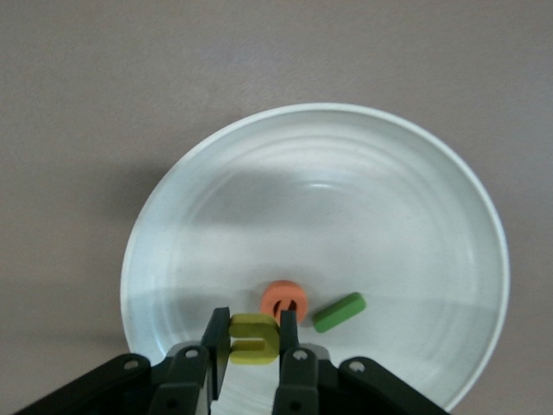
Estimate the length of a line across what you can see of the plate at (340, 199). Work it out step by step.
Real span ≈ 18.7 cm
Edges: (139, 216), (508, 274)
Apparent span = √((508 − 139)² + (274 − 216)²) = 374 px
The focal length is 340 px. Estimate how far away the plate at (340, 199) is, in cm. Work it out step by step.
Depth = focal length × real span ÷ apparent span = 340 × 18.7 ÷ 374 = 17.0 cm
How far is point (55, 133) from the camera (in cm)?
17.5
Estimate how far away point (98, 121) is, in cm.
17.5
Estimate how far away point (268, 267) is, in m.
0.188
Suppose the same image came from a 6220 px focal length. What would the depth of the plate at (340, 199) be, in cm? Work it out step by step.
Depth = focal length × real span ÷ apparent span = 6220 × 18.7 ÷ 374 = 311.0 cm
